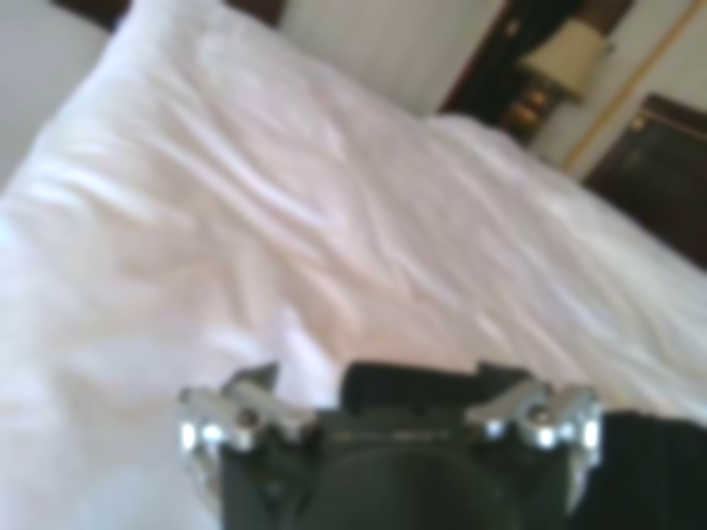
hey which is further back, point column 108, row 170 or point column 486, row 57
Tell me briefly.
Point column 486, row 57 is the farther one.
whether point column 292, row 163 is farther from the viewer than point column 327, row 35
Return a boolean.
False
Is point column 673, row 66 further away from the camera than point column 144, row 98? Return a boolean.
True
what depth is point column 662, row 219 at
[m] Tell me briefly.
About 1.98 meters.
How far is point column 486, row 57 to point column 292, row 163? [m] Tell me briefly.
Best guess: 3.49 meters.
